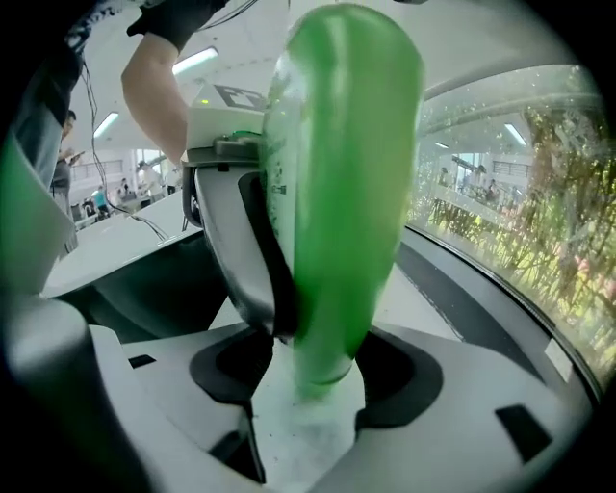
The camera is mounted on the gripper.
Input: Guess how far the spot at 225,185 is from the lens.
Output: About 7.1 cm
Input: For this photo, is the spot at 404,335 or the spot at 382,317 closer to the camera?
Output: The spot at 404,335
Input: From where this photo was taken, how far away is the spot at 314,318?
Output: About 6.1 cm
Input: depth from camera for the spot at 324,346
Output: About 6.7 cm
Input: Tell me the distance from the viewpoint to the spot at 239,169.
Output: About 8.6 cm
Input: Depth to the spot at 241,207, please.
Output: About 6.4 cm
